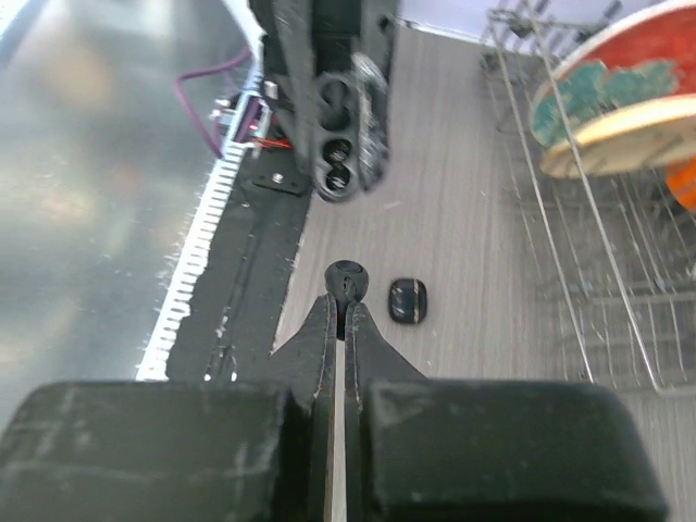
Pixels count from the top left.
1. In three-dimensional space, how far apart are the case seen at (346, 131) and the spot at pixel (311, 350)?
148 millimeters
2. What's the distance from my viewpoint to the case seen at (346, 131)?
216 millimeters
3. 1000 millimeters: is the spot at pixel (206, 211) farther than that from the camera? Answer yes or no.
no
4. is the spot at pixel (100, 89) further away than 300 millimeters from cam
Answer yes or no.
yes
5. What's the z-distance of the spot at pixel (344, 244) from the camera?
515 millimeters
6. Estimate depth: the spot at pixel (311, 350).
96 millimeters
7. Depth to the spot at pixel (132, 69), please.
576 millimeters
